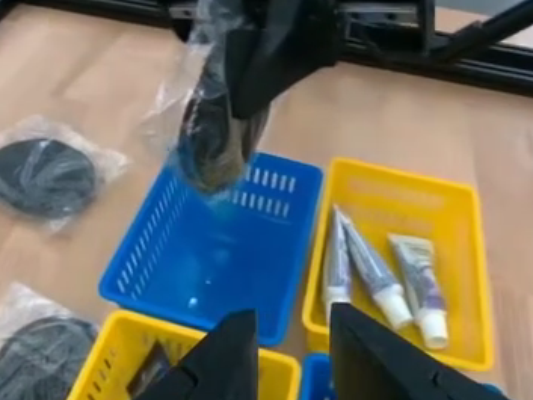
Operator: Which direction in the picture, left or right, would the white tube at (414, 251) travel if it were pushed directly away from the gripper?
Robot: right
Operator: To turn away from the white ribbed cap at (390, 302), should the wrist camera pan left or right?
Robot: left
Operator: Sharing only one half of the picture, left or right, which half would mostly show the white ribbed cap at (390, 302)?
Robot: right
